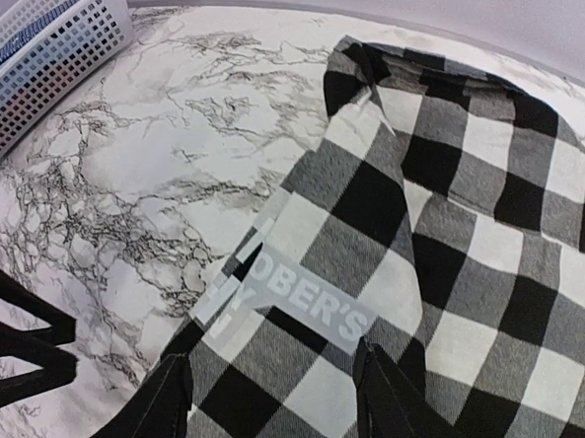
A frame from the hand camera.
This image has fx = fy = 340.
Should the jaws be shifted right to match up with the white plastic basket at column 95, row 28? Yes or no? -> No
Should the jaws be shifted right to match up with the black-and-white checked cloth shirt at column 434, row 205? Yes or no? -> Yes
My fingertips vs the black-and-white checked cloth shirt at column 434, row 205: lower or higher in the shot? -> Lower
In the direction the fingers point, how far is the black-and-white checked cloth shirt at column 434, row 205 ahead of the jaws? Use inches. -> Approx. 5.0 in
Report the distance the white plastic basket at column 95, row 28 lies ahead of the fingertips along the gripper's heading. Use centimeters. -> Approx. 32.6 cm
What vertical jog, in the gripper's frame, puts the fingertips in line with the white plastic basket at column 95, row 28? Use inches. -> Up by 4.8 in
